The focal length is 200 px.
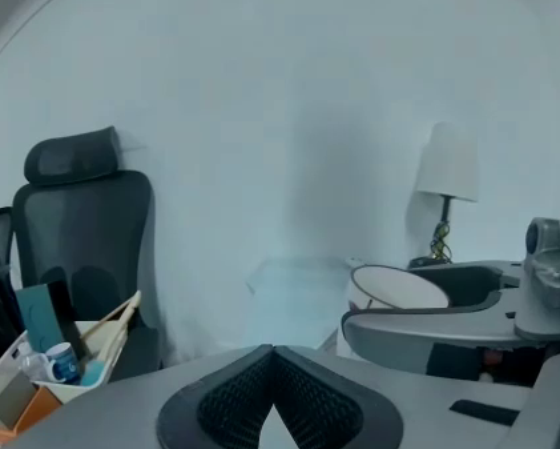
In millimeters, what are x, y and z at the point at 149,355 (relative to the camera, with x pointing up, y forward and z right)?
(-260, 309, -265)

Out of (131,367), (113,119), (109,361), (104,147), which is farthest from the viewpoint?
(113,119)

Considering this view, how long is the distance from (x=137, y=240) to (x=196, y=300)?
25.9 centimetres

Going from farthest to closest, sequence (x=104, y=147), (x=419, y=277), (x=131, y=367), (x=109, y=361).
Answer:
(x=104, y=147), (x=109, y=361), (x=131, y=367), (x=419, y=277)

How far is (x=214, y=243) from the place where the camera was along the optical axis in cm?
54.8

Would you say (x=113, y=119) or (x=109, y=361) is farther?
(x=113, y=119)

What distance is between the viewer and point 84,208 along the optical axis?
44.0 centimetres

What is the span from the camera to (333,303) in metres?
0.329

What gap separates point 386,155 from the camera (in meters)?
0.490

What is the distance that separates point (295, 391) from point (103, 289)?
25.24 inches

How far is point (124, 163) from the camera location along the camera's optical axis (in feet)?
1.705

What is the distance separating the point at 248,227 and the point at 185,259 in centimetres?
22.1

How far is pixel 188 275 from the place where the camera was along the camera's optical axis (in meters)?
0.570

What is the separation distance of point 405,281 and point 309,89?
1.649ft

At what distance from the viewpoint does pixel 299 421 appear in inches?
2.68

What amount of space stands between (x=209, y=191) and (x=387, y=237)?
503mm

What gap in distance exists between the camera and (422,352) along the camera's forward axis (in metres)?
0.075

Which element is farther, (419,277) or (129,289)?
(129,289)

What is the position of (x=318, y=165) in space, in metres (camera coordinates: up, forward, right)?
(0.149, 0.503, 0.097)

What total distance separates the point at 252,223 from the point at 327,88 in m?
0.401

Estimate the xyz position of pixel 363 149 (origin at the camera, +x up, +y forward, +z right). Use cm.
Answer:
(19.3, 49.1, 21.3)

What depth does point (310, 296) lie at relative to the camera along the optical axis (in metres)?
0.349

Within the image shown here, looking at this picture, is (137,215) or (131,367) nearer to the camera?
(131,367)
